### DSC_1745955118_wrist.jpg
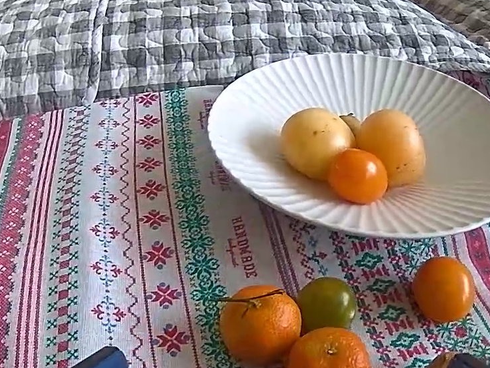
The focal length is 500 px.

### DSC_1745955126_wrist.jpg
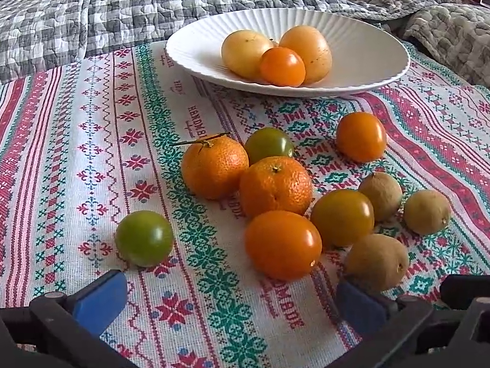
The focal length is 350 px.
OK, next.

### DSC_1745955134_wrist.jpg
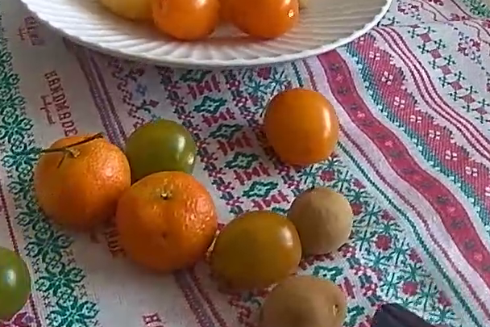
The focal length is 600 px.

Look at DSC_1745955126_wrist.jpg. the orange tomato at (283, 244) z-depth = 15 centimeters.
